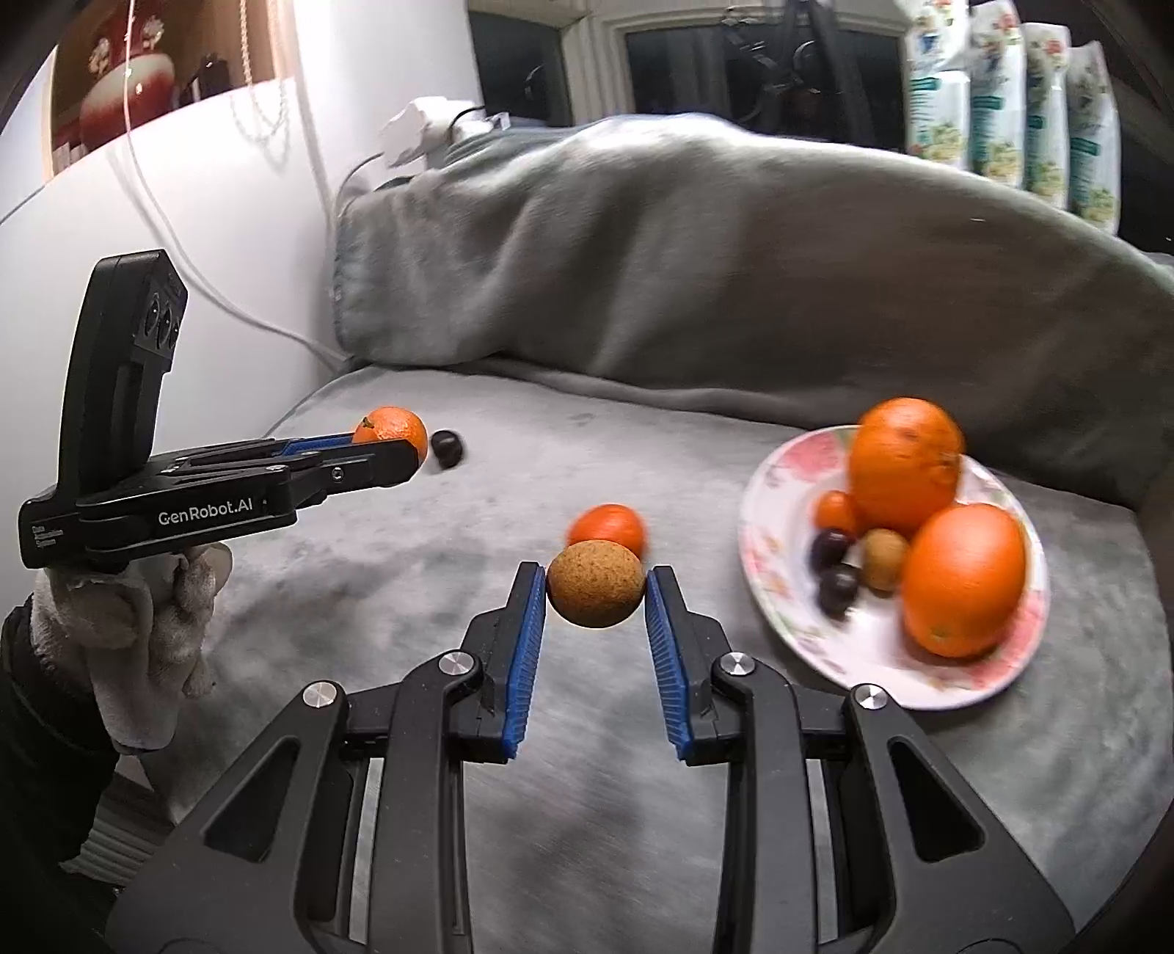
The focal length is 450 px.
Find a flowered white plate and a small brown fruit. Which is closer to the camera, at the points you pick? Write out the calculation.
Flowered white plate: at (866, 647), depth ≈ 16.5 cm
Small brown fruit: at (596, 577), depth ≈ 11.3 cm
Depths: 11.3 < 16.5
Answer: small brown fruit
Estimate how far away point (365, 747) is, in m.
0.060
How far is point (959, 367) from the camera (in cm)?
21.7
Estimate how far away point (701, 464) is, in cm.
28.1
